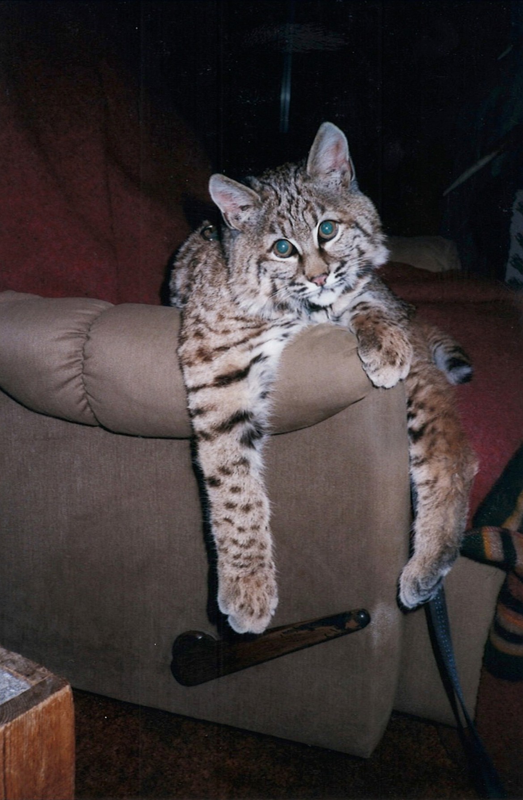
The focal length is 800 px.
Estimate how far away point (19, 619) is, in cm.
91.6
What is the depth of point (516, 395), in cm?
87.0
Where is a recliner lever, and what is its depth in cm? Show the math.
Position in the image: (254, 648)
Opposite edges: (170, 666), (369, 619)
Size in the image = sqrt((369 - 170)**2 + (666 - 619)**2) = 204 px
Real size ~ 21.0 cm
Distance = focal length * real size / size in the image = 800 * 21.0 / 204 = 82.4 cm
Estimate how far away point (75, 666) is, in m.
0.909
